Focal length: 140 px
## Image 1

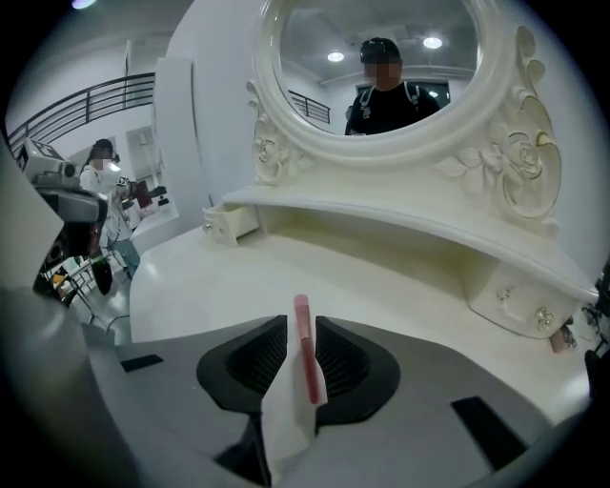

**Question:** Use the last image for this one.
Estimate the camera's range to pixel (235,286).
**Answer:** The camera depth at pixel (235,286) is 18.7 cm.

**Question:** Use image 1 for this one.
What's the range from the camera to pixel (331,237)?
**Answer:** The estimated depth of pixel (331,237) from the camera is 29.0 cm.

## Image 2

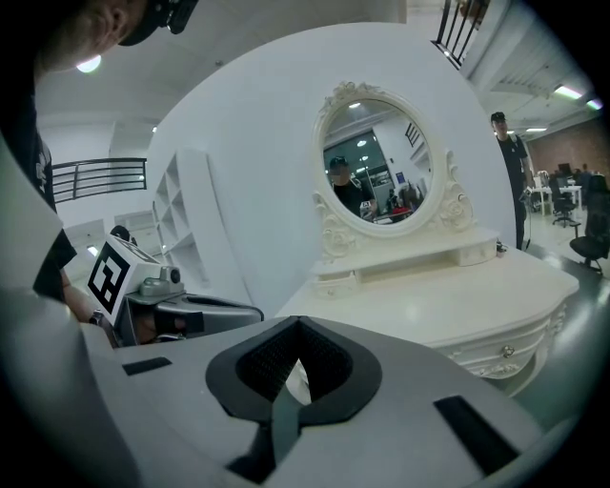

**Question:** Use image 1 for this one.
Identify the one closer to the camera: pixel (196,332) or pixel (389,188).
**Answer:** Between pixel (389,188) and pixel (196,332), the nearer to the camera turns out to be pixel (196,332).

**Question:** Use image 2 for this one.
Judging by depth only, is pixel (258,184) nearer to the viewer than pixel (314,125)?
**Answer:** Nope.

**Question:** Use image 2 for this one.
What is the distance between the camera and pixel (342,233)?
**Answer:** The camera's distance to pixel (342,233) comes out to 61.7 cm.

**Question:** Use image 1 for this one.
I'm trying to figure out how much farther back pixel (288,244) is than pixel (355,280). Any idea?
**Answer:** The distance from the camera to pixel (288,244) exceeds that to pixel (355,280) by 10.1 cm.

